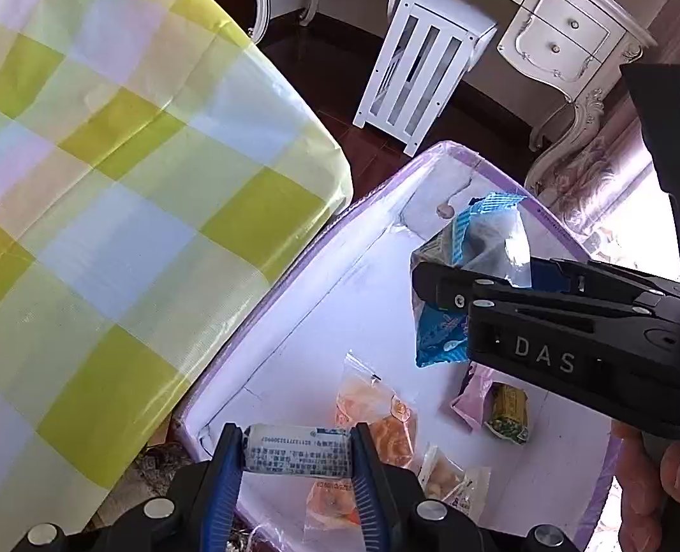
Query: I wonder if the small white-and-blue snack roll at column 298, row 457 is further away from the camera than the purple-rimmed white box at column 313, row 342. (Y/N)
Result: N
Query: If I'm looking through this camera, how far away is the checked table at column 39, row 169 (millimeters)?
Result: approximately 164 millimeters
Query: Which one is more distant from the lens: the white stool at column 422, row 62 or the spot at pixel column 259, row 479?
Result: the white stool at column 422, row 62
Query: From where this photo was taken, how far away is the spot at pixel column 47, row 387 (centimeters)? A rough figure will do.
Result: approximately 12 centimeters
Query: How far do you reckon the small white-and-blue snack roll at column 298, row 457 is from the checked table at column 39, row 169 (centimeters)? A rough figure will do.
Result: approximately 20 centimeters
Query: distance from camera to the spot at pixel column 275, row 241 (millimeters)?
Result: approximately 183 millimeters
